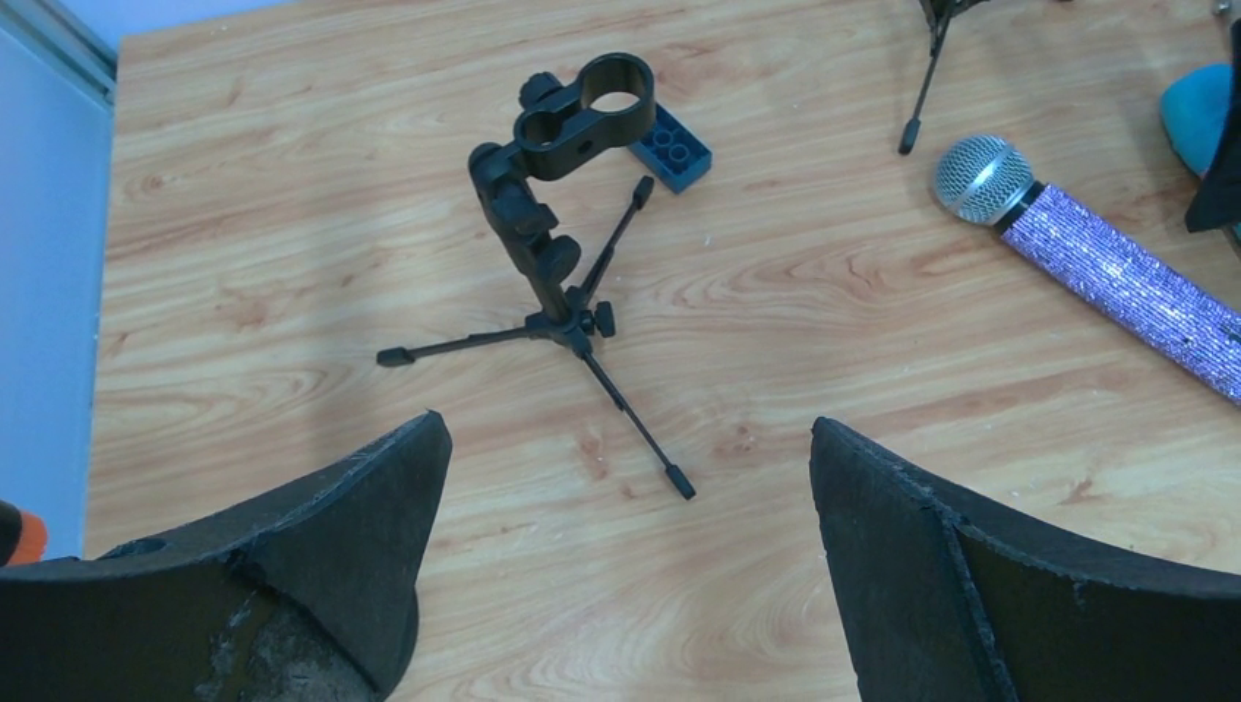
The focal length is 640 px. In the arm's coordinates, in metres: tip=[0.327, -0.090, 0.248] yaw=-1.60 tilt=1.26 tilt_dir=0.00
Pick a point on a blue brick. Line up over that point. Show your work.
Blue brick: pixel (675, 151)
Going straight down, the gripper lands at: (662, 530)
Offset right in the picture: about 0.012 m
Offset up in the picture: about 0.244 m
Picture right, in the arm's axes = (cos(yaw), sin(yaw)) = (cos(-1.60), sin(-1.60)) = (-0.029, -1.000)
Picture up, in the arm's axes = (-sin(yaw), cos(yaw)) = (1.000, -0.029)
Move = offset right * picture right + offset up * picture up = 0.012 * (-0.029, -1.000) + 0.244 * (1.000, -0.029) = (0.244, -0.019) m
Target = tip + move = (0.327, -0.090) + (0.244, -0.019) = (0.571, -0.109) m
Distance to move = sqrt(0.244^2 + (-0.019)^2) = 0.245 m
Lined up to begin with (within 0.02 m)? 0.245 >= 0.02, so no
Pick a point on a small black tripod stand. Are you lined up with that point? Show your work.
Small black tripod stand: pixel (523, 217)
Going straight down, the gripper lands at: (662, 530)
Offset right in the picture: about -0.042 m
Offset up in the picture: about 0.089 m
Picture right, in the arm's axes = (cos(yaw), sin(yaw)) = (cos(-1.60), sin(-1.60)) = (-0.029, -1.000)
Picture up, in the arm's axes = (-sin(yaw), cos(yaw)) = (1.000, -0.029)
Move = offset right * picture right + offset up * picture up = -0.042 * (-0.029, -1.000) + 0.089 * (1.000, -0.029) = (0.090, 0.039) m
Target = tip + move = (0.327, -0.090) + (0.090, 0.039) = (0.417, -0.051) m
Distance to move = sqrt(0.090^2 + 0.039^2) = 0.098 m
Lined up (within 0.02 m)? 0.098 >= 0.02, so no
